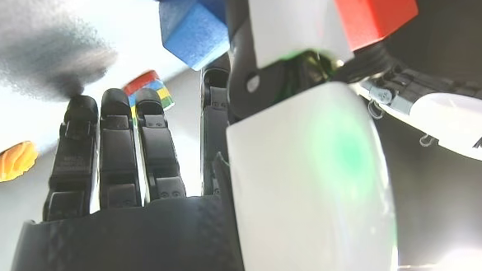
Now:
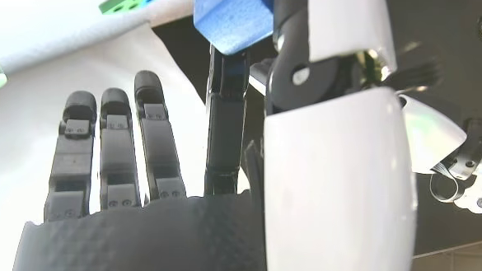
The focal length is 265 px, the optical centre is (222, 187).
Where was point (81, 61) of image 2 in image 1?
[195, 81]
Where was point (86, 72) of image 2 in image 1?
[199, 90]
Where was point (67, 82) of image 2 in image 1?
[185, 100]
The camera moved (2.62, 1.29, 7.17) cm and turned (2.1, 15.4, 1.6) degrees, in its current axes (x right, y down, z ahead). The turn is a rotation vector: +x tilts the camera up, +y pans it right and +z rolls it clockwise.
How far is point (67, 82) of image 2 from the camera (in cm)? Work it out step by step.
In image 1: (185, 100)
Lens distortion: too large to triangulate
Depth ≈ 35.0 cm
